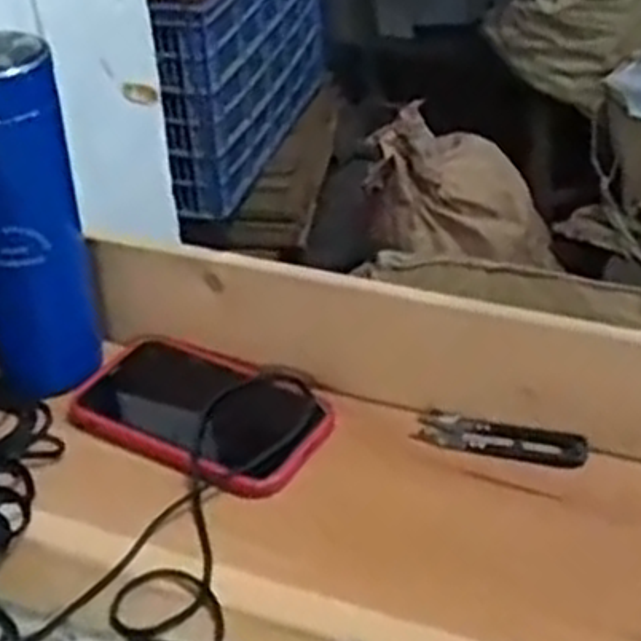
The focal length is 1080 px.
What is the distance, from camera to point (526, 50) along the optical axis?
6.071 feet

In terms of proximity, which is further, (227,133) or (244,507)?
(227,133)

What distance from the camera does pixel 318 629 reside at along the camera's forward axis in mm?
554

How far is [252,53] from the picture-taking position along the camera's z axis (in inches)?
74.99

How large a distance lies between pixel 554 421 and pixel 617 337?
0.072m

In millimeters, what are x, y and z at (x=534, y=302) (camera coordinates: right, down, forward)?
(269, -22, 1340)

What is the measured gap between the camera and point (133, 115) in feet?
2.900

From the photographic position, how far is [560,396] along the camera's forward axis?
0.615 metres

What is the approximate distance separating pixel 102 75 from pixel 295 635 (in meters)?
0.467

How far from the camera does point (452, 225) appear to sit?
1.764 metres

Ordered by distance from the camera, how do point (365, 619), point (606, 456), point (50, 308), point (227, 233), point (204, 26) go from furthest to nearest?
point (227, 233) > point (204, 26) > point (50, 308) > point (606, 456) > point (365, 619)

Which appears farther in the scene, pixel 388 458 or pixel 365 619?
pixel 388 458

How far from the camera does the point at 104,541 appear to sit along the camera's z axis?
0.612 metres

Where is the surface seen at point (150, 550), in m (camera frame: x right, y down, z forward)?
(-0.088, 0.120, 0.603)

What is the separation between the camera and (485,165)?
1789mm

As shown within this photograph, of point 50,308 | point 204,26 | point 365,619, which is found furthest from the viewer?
point 204,26

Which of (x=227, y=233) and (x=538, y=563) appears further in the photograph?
(x=227, y=233)

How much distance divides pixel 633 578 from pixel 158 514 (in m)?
0.258

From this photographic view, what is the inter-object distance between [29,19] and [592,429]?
45.9 cm

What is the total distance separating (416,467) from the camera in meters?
0.635

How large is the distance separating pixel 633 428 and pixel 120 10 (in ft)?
1.668

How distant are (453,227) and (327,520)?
3.953ft

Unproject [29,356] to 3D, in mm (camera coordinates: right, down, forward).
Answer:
(-176, 20, 688)
